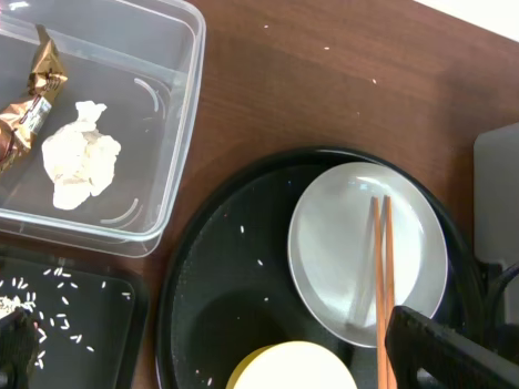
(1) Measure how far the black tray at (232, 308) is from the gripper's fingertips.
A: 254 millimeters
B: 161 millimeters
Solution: A
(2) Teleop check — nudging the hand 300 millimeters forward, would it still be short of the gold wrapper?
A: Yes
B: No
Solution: B
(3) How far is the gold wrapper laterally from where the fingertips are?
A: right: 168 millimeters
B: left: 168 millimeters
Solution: B
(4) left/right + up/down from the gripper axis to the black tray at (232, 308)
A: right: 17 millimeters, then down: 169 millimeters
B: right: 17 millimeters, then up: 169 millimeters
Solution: A
